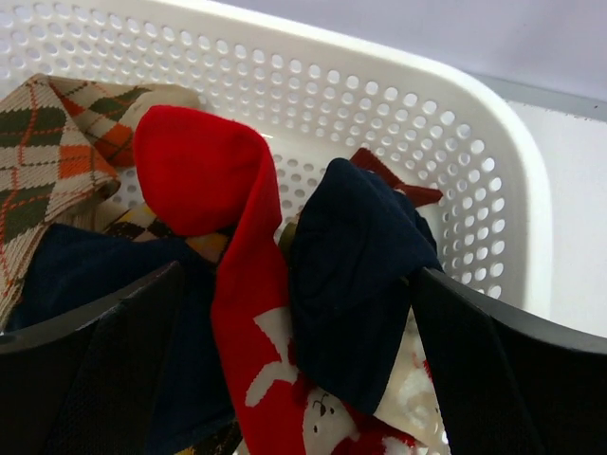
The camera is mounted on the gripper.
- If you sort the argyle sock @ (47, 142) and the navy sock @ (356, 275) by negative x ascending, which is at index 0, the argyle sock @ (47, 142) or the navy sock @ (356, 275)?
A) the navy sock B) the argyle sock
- A
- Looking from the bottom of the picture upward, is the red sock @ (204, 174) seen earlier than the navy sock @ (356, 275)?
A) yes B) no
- B
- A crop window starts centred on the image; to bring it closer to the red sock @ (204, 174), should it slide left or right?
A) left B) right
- A
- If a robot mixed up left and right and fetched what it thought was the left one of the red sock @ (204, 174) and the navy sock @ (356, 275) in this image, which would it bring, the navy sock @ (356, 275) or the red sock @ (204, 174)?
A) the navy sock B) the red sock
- A
